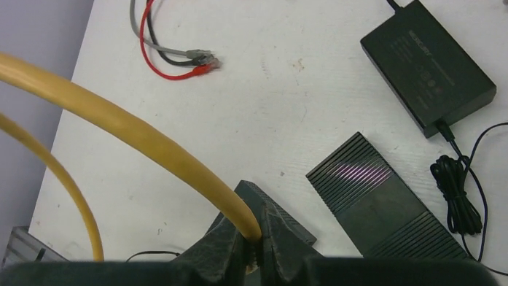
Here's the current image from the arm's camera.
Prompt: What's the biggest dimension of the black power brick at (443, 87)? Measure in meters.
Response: 0.108 m

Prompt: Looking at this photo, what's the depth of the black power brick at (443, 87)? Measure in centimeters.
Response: 24.9 cm

